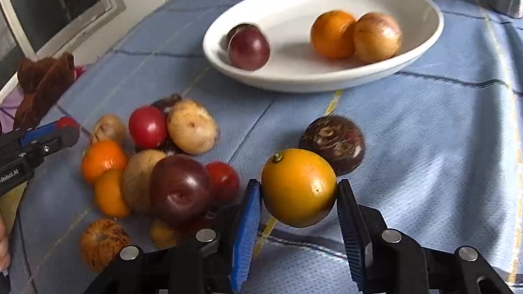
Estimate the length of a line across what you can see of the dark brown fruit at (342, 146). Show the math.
Physical span ≈ 4.1 cm
Edge pixels: (311, 123), (362, 161)
Span in pixels = sqrt((362 - 311)^2 + (161 - 123)^2) = 64 px
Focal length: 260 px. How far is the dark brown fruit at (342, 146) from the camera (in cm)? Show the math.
Depth = focal length * physical span / span in pixels = 260 * 4.1 / 64 = 16.7 cm
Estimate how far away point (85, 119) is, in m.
0.276
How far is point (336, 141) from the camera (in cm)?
15.6
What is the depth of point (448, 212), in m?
0.128
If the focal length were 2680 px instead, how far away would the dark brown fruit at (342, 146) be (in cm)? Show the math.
Depth = focal length * physical span / span in pixels = 2680 * 4.1 / 64 = 171.7 cm
